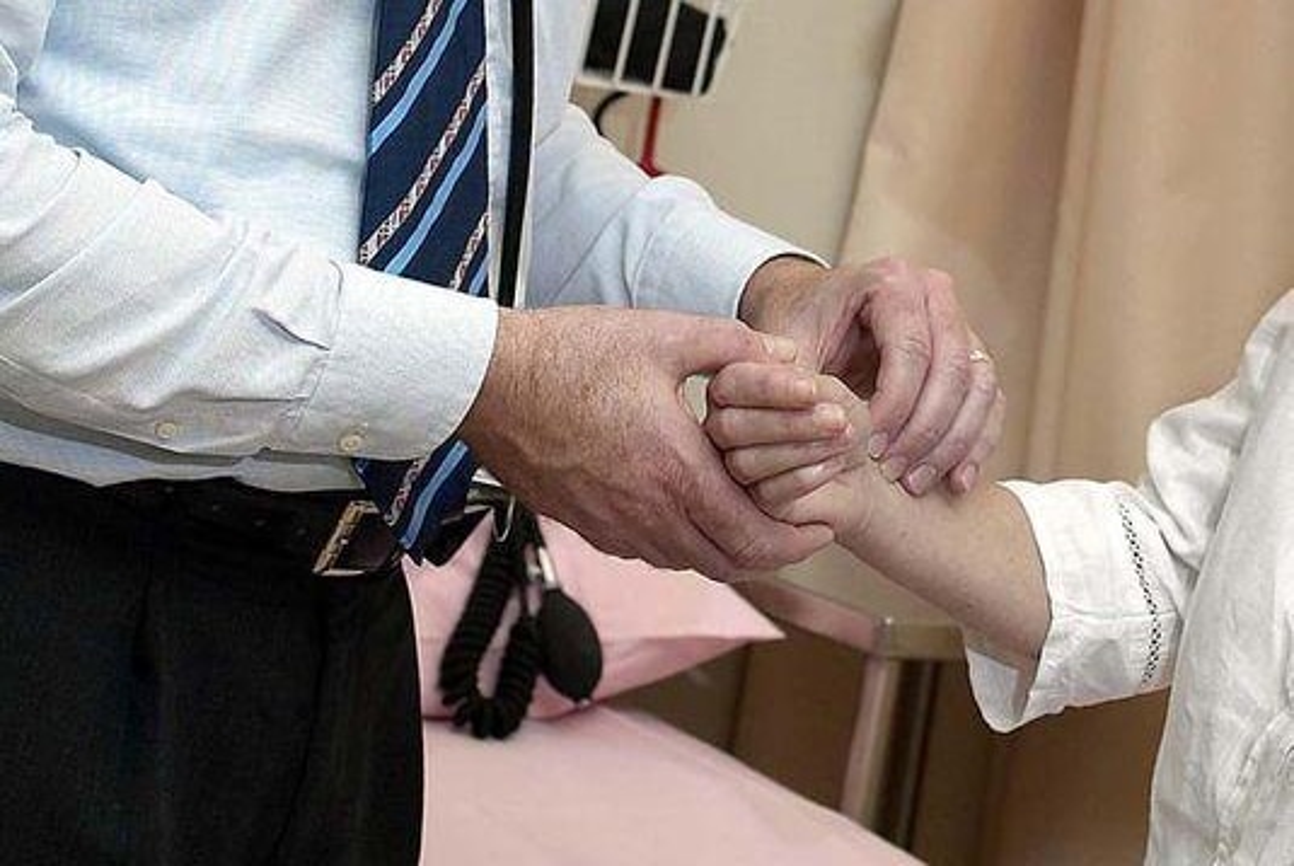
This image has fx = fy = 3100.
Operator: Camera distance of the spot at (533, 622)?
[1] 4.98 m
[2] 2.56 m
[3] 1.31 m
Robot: [2] 2.56 m
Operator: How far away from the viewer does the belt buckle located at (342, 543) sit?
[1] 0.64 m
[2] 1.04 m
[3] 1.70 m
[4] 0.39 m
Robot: [3] 1.70 m
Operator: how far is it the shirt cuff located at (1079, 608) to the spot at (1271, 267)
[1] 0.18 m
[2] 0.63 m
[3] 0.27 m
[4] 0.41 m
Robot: [2] 0.63 m
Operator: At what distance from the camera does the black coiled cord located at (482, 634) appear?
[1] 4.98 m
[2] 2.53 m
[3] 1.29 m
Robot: [2] 2.53 m
